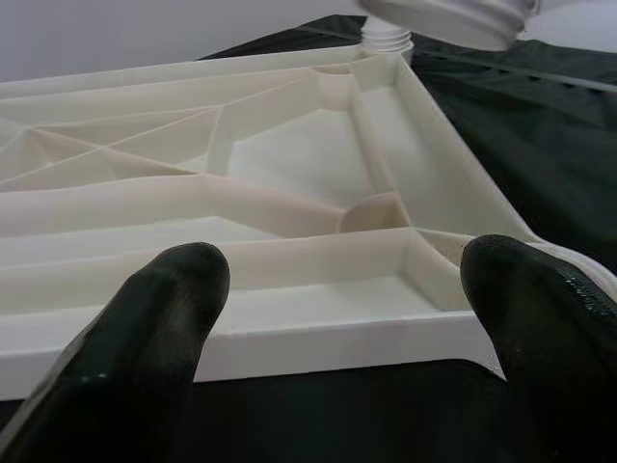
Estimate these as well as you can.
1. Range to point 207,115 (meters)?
0.253
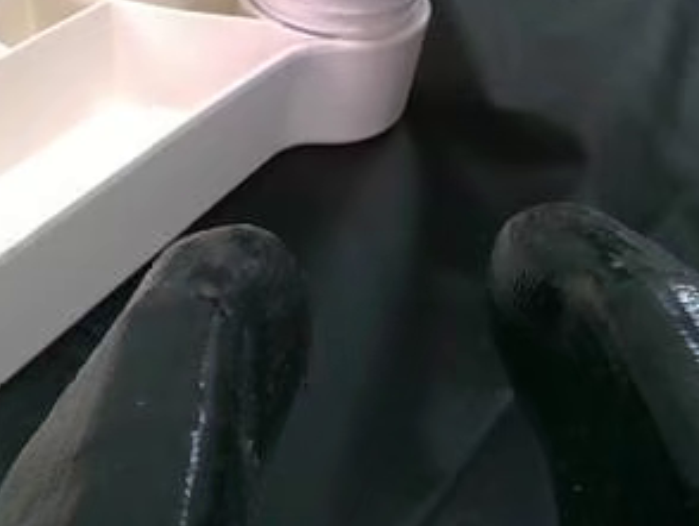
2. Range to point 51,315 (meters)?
0.196
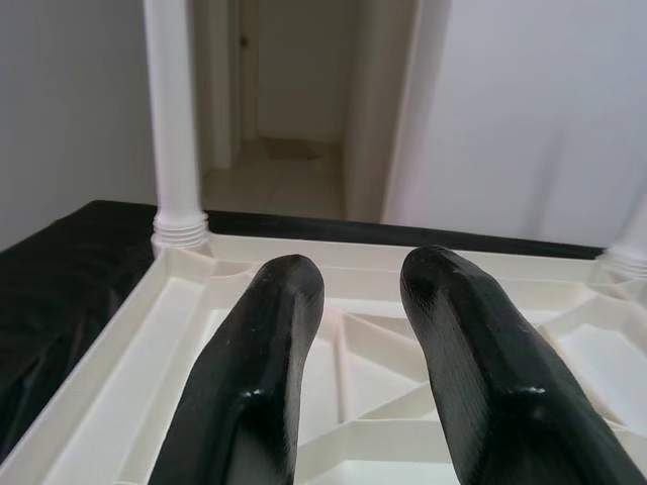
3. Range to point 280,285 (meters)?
0.078
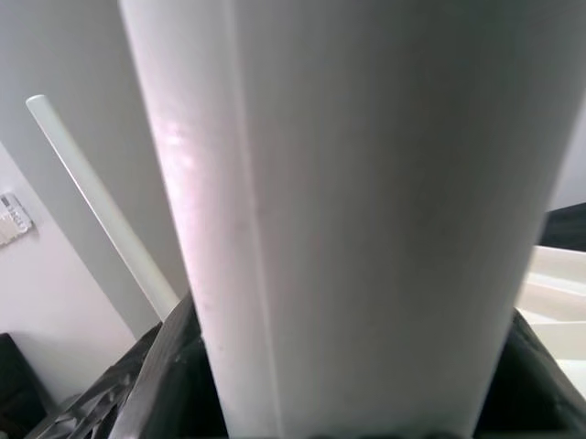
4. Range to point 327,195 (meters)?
0.043
